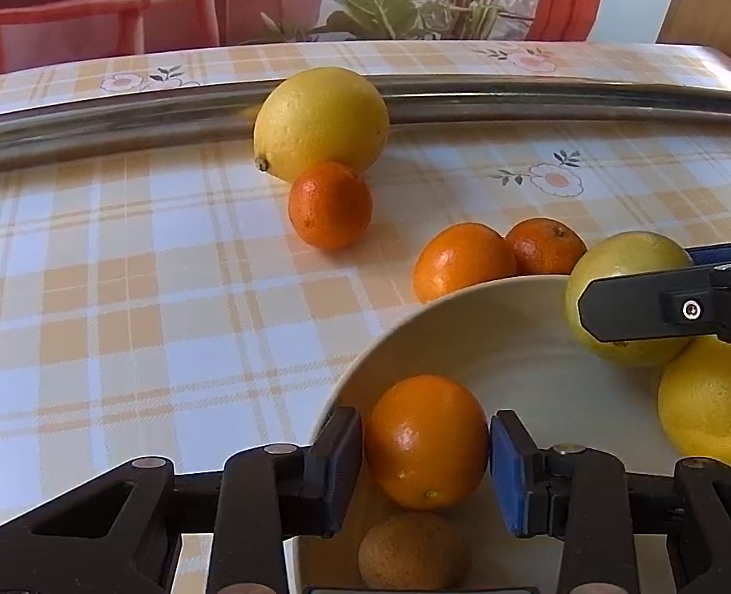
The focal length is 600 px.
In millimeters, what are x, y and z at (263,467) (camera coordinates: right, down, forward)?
(-18, 29, 100)

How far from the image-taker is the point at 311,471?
0.108 meters

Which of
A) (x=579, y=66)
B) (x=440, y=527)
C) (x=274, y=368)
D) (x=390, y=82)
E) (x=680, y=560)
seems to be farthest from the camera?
(x=579, y=66)

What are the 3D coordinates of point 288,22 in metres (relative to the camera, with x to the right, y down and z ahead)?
(-0.100, -0.335, 0.681)

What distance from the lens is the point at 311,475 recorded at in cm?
10.7

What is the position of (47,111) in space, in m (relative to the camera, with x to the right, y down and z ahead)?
(-0.160, -0.090, 0.258)

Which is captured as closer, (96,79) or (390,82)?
(390,82)

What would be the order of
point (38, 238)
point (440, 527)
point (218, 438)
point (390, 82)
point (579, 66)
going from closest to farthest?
point (440, 527)
point (218, 438)
point (38, 238)
point (390, 82)
point (579, 66)

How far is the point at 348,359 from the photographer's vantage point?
0.213 metres

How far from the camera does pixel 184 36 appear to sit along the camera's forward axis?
0.650 m

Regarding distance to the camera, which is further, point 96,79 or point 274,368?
point 96,79

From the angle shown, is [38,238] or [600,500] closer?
[600,500]

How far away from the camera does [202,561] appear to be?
6.15 inches

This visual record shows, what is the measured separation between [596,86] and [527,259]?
0.188m

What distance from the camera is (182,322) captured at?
8.49 inches

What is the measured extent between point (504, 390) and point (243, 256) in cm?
11.7

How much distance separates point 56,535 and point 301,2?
0.706m

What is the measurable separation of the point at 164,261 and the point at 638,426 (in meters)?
0.193

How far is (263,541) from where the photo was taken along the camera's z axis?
7.5 cm

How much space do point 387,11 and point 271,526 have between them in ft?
2.366

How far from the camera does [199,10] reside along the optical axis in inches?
24.95

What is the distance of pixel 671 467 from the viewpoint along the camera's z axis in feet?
0.605

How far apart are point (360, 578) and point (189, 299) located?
0.126 metres
